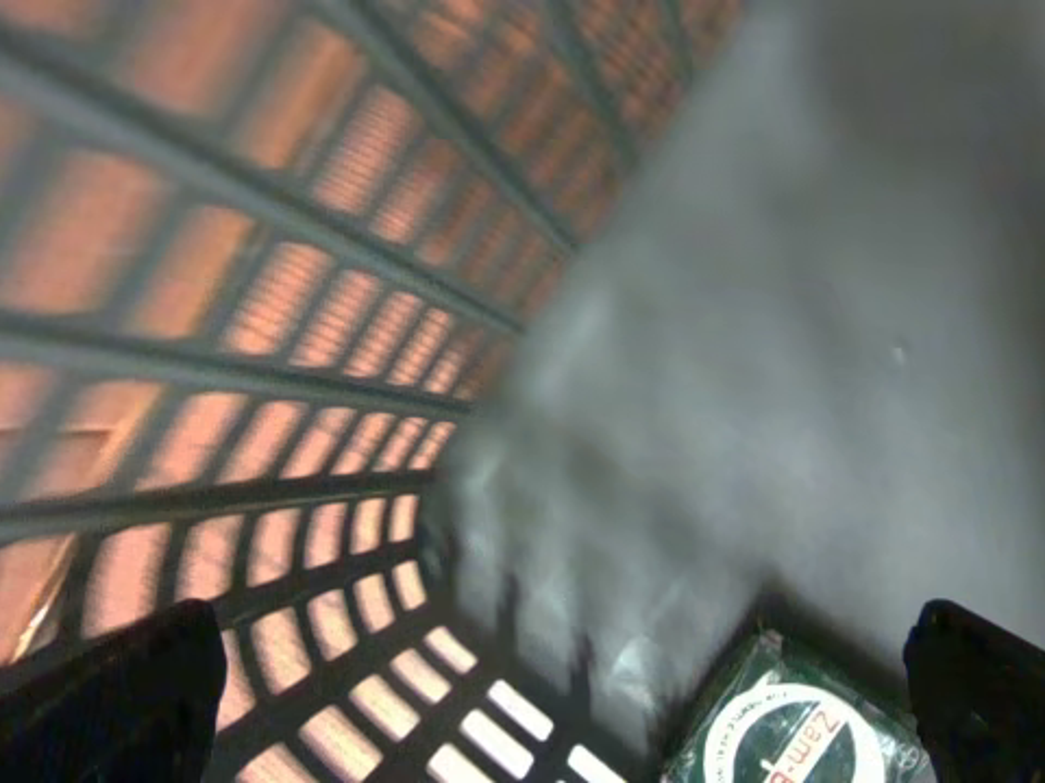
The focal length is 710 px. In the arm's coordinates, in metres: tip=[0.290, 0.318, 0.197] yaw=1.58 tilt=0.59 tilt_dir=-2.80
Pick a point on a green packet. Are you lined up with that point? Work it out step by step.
Green packet: at (787, 727)
Going straight down, the gripper lands at: (651, 527)
Offset right in the picture ≈ 0.045 m
Offset up in the picture ≈ -0.061 m
Picture right, in the arm's axes = (cos(yaw), sin(yaw)) = (cos(1.58), sin(1.58)) = (-0.009, 1.000)
Picture up, in the arm's axes = (-sin(yaw), cos(yaw)) = (-1.000, -0.009)
Move = offset right × picture right + offset up × picture up = 0.045 × (-0.009, 1.000) + (-0.061) × (-1.000, -0.009) = (0.061, 0.046) m
Target = tip + move = (0.290, 0.318) + (0.061, 0.046) = (0.351, 0.364) m
Length of the move = √(0.061² + 0.046²) = 0.076 m
Lined up (within 0.02 m)? 0.076 ≥ 0.02, so no
